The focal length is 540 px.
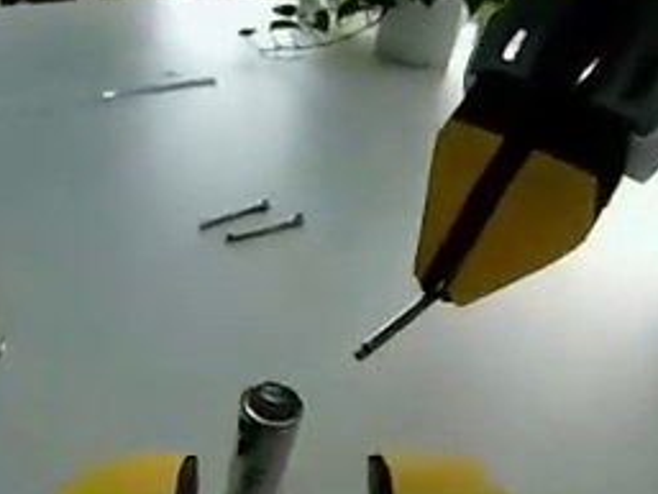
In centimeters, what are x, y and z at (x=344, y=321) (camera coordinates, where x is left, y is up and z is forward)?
(-0.7, -3.4, 24.6)

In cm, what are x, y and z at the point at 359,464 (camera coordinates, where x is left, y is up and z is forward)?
(-1.2, -7.5, 17.8)

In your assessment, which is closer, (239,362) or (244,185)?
(239,362)

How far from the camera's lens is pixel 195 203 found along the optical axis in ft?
1.020

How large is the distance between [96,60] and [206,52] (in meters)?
0.158

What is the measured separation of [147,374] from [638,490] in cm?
20.5

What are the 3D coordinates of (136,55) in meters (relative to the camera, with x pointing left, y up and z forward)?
(0.225, 0.229, 0.589)

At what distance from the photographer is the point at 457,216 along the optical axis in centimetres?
14.3

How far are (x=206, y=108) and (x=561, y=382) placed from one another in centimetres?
36.1

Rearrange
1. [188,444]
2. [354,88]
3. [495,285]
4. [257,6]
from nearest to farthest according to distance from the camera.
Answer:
[495,285]
[188,444]
[354,88]
[257,6]

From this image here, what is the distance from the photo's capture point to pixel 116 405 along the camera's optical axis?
17.5 cm

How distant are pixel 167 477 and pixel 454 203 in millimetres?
99

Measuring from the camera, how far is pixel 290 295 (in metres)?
0.255

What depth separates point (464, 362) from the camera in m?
0.238

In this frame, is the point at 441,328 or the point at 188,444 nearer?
the point at 188,444

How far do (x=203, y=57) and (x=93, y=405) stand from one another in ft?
1.764

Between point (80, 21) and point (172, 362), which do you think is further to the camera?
point (80, 21)

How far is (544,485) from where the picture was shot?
0.598ft

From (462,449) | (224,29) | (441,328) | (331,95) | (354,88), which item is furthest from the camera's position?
(224,29)

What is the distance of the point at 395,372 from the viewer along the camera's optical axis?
0.733 ft

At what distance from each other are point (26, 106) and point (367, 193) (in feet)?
0.949

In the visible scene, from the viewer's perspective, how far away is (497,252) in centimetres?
13.8

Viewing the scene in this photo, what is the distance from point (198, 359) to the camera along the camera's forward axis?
20.5cm
